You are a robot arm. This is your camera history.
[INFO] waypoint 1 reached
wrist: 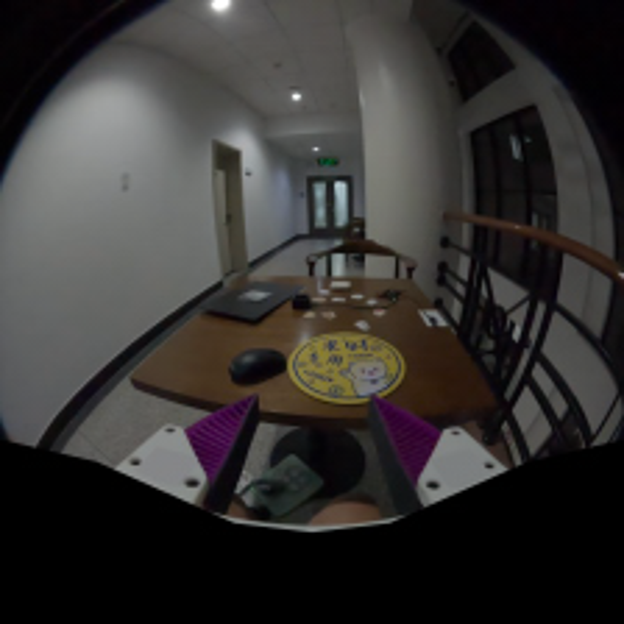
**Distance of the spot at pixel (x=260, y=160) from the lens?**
4.04 m

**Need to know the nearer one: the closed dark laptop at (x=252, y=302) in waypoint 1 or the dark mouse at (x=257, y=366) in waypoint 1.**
the dark mouse

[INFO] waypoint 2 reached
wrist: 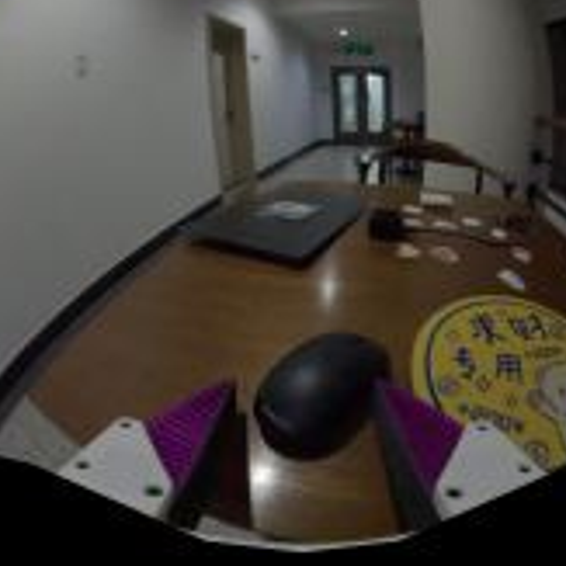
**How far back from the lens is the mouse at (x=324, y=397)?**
0.17 m

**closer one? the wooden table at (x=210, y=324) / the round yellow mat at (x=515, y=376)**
the round yellow mat

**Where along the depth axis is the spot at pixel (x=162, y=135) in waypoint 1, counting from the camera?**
1.51 m

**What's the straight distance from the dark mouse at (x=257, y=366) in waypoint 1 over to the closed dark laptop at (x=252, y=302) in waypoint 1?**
0.34 m

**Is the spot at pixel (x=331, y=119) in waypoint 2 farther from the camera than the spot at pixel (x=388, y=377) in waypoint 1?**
yes

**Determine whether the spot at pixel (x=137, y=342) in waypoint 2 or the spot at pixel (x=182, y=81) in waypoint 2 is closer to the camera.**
the spot at pixel (x=137, y=342) in waypoint 2

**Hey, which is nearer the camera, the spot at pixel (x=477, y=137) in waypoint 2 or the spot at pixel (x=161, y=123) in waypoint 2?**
the spot at pixel (x=477, y=137) in waypoint 2

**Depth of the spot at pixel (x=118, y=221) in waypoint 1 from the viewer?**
1.36 m

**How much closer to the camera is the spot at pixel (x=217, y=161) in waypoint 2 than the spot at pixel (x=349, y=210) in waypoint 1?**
3.93 m

